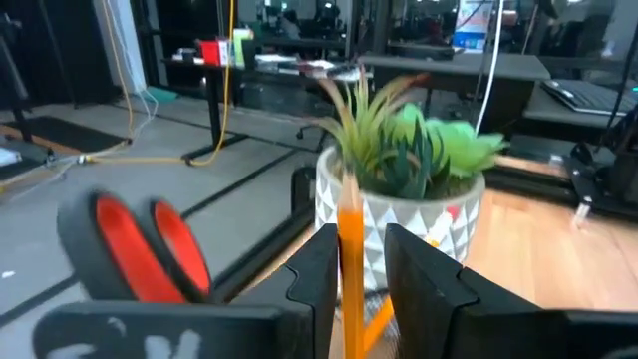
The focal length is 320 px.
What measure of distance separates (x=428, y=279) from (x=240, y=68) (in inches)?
84.62

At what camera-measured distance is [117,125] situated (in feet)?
11.056

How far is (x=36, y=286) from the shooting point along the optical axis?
140.9 centimetres

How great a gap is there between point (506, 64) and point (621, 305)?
73.7 centimetres

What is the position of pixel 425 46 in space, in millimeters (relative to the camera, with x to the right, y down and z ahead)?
(290, -383, 902)

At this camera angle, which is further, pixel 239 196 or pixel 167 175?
pixel 167 175

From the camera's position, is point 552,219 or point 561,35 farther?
point 561,35

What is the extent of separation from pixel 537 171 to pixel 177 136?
3174 millimetres

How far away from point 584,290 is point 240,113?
392.9cm

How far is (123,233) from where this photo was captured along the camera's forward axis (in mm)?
105

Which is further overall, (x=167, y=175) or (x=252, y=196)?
(x=167, y=175)

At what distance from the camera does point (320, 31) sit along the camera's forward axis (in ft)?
10.888

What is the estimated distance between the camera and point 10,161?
2401mm

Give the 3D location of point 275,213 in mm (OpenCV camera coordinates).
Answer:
(-285, 192, 1989)

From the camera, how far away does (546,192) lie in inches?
18.95

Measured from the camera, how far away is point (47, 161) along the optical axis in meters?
2.498

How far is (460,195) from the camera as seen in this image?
21.9cm

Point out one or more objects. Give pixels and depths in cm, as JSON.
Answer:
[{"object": "pencil", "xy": [350, 261], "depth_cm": 10.3}]
